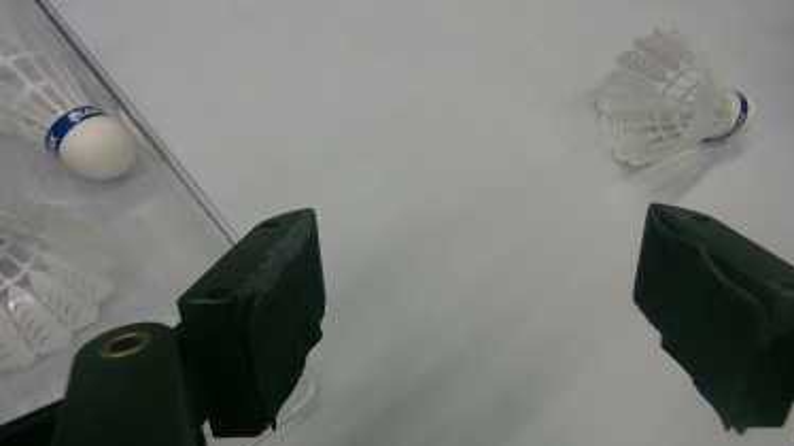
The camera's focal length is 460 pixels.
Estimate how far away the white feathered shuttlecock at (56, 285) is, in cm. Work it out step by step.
Actual size ≈ 5.1 cm
Edges: (56, 209), (56, 349)
Size in the image = 349 - 209 = 140 px
Distance = focal length × actual size / size in the image = 460 × 5.1 / 140 = 16.8 cm
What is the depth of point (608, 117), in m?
0.259
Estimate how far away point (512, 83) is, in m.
0.267
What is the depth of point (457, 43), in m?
0.279
